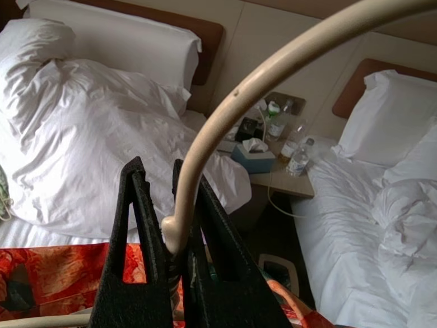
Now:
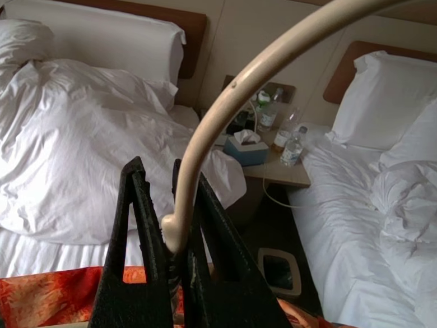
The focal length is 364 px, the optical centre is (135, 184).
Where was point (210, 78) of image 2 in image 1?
[222, 86]
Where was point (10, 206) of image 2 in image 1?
[25, 197]
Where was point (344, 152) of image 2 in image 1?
[349, 166]
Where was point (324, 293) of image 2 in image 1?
[321, 300]
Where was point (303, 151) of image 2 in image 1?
[309, 163]
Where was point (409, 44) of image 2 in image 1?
[419, 64]
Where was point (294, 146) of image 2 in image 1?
[300, 157]
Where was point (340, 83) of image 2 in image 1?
[349, 98]
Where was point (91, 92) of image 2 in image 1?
[109, 93]
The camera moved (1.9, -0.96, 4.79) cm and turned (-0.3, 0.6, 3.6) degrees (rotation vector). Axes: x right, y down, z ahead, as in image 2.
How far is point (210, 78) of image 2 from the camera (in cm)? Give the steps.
Same point in image 1: (222, 86)
Lens distortion: small
With the camera's turn undone = (222, 86) rotated by (0.3, -0.6, -3.6) degrees = (212, 79)
Parallax in x = 212 − 210 = 2 px, too small to triangulate
Depth by eye ≈ 168.1 cm
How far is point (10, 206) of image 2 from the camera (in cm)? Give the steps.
Same point in image 1: (25, 197)
Lens distortion: small
With the camera's turn undone = (25, 197) rotated by (0.3, -0.6, -3.6) degrees = (22, 202)
Parallax in x = 22 − 10 = 12 px
Pixels from centre = 22 − 135 = -113 px
Depth = (focal length × move right − pixels from centre × move ahead) ÷ parallax = (364 × 1.9 − (-113) × 4.79) ÷ 12 = (691.6 − (-541.27)) ÷ 12 = 1232.87 ÷ 12 = 102.7 cm
